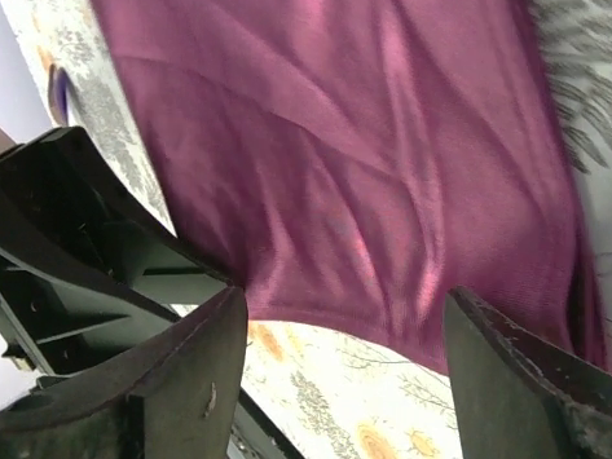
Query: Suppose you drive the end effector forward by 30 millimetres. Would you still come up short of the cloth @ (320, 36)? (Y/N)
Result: Y
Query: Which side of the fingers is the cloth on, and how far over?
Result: 7 millimetres left
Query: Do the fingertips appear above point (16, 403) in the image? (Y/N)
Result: Y
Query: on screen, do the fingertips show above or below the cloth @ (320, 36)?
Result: below
